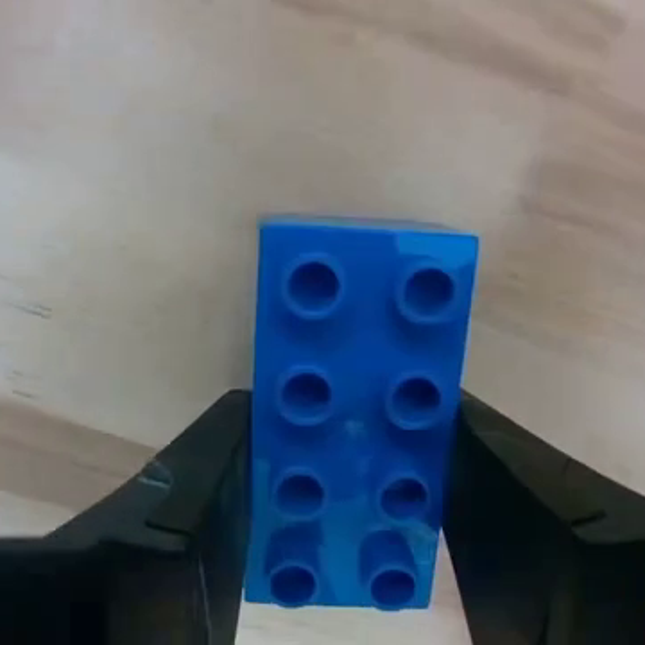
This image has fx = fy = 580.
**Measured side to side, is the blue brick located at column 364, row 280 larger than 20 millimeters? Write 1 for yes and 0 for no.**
1

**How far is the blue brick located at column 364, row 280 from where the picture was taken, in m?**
0.087

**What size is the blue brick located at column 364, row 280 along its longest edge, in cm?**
6.3

